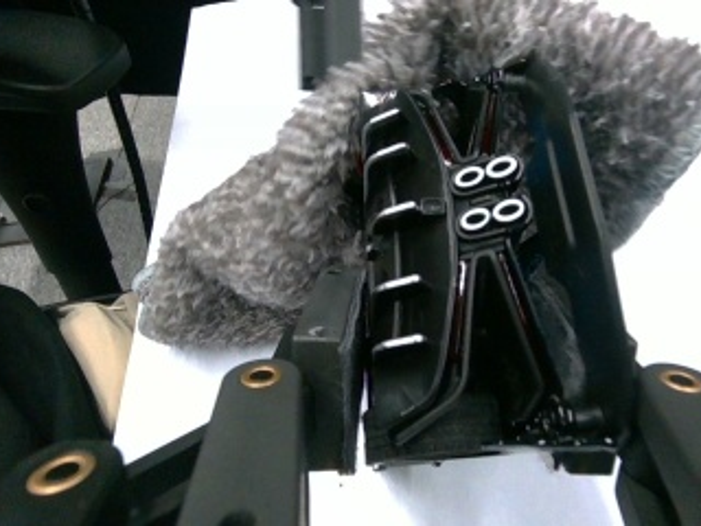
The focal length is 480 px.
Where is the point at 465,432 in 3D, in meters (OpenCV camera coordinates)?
(0.019, 0.029, 0.078)

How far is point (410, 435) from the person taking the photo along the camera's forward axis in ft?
0.260

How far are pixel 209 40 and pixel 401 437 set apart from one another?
40.7 cm

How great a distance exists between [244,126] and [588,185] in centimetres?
29.1

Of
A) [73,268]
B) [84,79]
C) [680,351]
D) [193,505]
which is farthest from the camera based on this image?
[73,268]

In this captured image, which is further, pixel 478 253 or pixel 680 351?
pixel 680 351

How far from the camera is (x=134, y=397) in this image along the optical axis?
21.0 centimetres

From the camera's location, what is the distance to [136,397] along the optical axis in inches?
8.27

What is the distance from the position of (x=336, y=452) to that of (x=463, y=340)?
0.028m

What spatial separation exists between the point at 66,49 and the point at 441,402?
37.5 cm

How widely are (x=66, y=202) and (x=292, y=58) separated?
0.246 metres

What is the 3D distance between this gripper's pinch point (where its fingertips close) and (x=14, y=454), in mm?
270

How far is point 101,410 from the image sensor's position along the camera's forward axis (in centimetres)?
30.5

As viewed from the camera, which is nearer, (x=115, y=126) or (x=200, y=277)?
(x=200, y=277)

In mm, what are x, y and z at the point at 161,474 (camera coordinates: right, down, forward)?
(-25, 28, 65)

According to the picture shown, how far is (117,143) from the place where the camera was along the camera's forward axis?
144.1 cm

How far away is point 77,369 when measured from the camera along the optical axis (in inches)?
12.57

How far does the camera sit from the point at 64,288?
536mm

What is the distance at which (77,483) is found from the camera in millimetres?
56

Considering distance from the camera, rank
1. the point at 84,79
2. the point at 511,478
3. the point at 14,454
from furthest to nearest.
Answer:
the point at 84,79 > the point at 14,454 > the point at 511,478

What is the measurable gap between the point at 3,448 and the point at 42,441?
0.055ft

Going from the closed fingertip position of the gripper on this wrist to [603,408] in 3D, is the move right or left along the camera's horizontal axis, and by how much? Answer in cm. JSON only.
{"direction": "right", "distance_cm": 1.8}

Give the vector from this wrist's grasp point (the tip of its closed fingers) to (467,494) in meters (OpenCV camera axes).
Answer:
(0.024, 0.076, 0.060)

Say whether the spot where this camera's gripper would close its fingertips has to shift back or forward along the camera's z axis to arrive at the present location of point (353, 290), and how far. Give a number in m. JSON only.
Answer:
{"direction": "back", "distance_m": 0.022}

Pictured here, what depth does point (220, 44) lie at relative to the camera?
39.9 centimetres

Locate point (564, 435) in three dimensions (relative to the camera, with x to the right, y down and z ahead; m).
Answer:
(0.033, 0.027, 0.070)

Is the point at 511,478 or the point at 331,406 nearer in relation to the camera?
the point at 331,406
